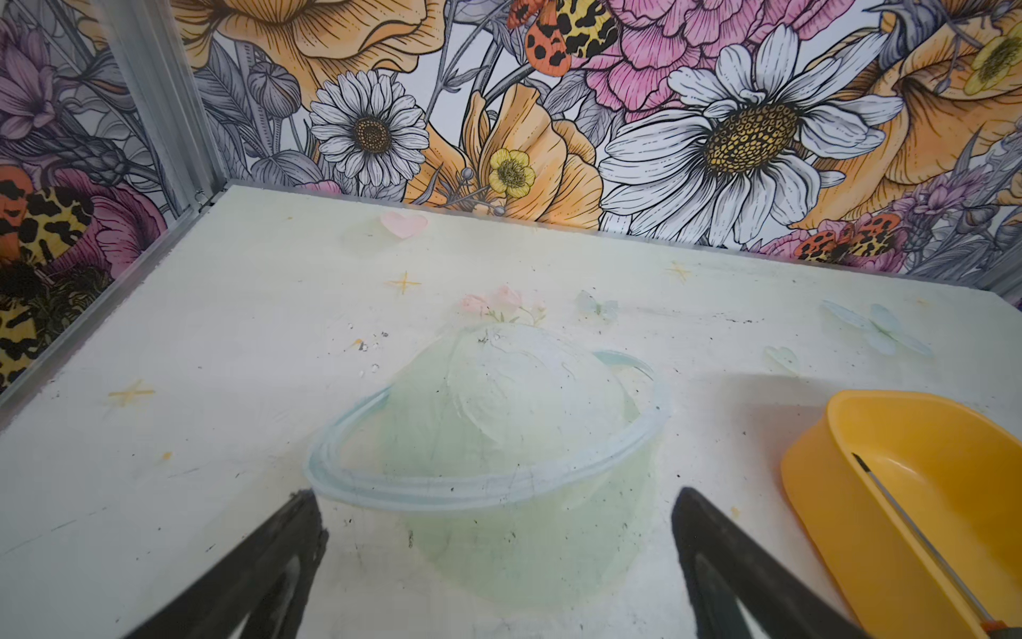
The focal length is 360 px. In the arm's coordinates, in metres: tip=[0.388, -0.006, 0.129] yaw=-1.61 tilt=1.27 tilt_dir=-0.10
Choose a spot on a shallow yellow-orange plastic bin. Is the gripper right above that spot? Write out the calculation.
Shallow yellow-orange plastic bin: pixel (878, 568)
Where the gripper would land: (457, 600)
Gap right in the image ≈ 0.220 m
Gap up in the image ≈ 0.013 m
Image right, in the arm's axes = (cos(yaw), sin(yaw)) = (cos(-1.61), sin(-1.61)) = (-0.039, -0.999)
Image up, in the arm's axes = (-sin(yaw), cos(yaw)) = (0.999, -0.039)
Move = gap right × image right + gap up × image up = 0.220 × (-0.039, -0.999) + 0.013 × (0.999, -0.039) = (0.004, -0.220) m
Goal = tip + move = (0.388, -0.006) + (0.004, -0.220) = (0.392, -0.226) m
Length of the move = √(0.004² + (-0.220)²) = 0.220 m
Lined up (within 0.02 m)? 0.220 ≥ 0.02, so no
